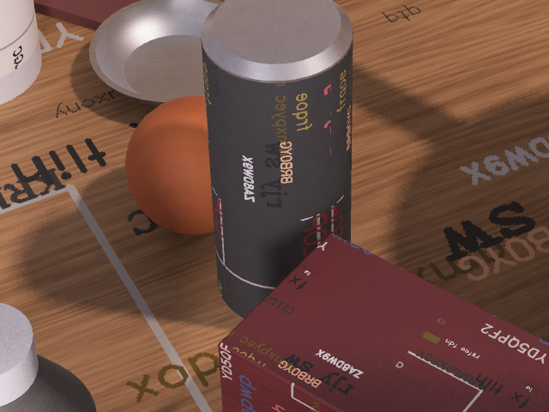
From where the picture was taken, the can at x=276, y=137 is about 588mm away.
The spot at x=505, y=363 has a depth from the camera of 545mm.
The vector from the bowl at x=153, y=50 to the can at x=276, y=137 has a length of 210mm.
